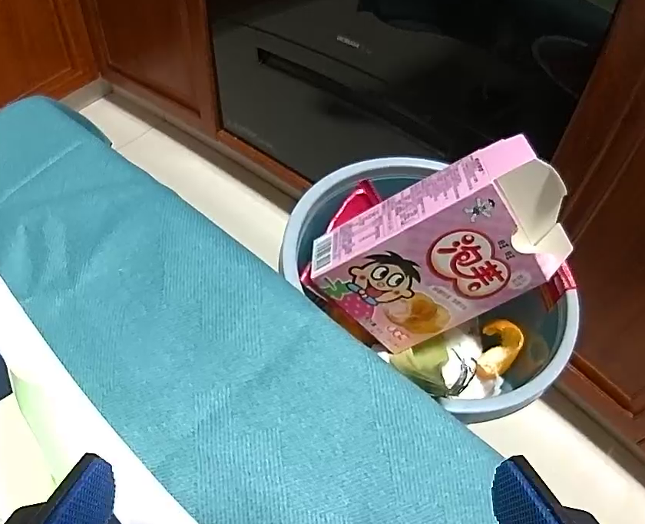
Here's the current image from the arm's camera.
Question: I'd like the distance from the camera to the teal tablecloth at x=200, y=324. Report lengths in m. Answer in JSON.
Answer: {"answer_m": 0.237}

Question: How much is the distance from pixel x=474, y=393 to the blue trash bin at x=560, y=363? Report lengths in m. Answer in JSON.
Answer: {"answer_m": 0.104}

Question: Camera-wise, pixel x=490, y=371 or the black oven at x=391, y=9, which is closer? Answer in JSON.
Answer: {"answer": "pixel x=490, y=371"}

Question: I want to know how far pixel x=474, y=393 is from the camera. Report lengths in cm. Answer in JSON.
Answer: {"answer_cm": 38.7}

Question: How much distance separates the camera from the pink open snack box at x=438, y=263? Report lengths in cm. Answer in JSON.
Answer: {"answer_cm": 33.1}

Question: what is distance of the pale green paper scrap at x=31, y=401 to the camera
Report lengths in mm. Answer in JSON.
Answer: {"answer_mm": 196}

